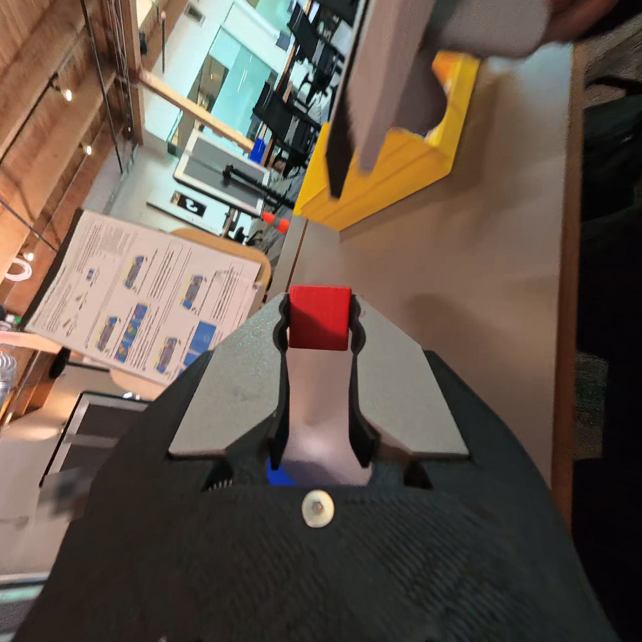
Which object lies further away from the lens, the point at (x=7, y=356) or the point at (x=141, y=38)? point at (x=141, y=38)
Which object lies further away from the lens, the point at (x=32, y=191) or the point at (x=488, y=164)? point at (x=32, y=191)
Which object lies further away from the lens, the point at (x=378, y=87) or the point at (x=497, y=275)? point at (x=497, y=275)
